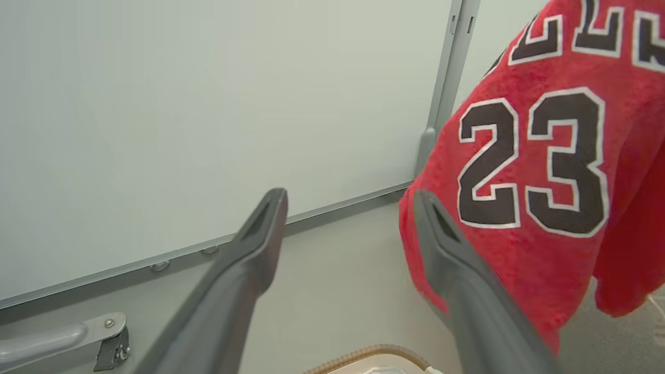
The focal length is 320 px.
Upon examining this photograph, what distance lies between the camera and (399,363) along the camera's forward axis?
0.421m

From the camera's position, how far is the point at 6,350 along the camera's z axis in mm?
443

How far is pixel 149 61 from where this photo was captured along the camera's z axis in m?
0.455

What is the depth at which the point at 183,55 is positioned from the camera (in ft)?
1.546

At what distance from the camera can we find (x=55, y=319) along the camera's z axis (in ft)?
1.948

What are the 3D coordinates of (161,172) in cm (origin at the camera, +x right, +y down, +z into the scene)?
(-29.6, -2.5, 55.0)

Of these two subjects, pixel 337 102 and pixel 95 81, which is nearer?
pixel 95 81

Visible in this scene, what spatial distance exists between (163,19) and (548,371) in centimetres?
54.1

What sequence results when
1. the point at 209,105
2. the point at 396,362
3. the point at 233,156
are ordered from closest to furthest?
the point at 396,362 < the point at 209,105 < the point at 233,156

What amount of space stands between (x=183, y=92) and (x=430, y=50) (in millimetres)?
512

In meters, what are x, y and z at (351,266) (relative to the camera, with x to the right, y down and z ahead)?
(0.045, 0.183, 0.728)

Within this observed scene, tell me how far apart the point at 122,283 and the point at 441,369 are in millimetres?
657

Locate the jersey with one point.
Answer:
(574, 153)

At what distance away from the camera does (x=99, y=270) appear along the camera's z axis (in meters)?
0.589

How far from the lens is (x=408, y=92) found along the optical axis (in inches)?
28.18

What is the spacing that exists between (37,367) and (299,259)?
0.498 m

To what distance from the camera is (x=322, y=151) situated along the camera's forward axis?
2.265 feet

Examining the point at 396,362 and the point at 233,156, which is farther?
the point at 233,156
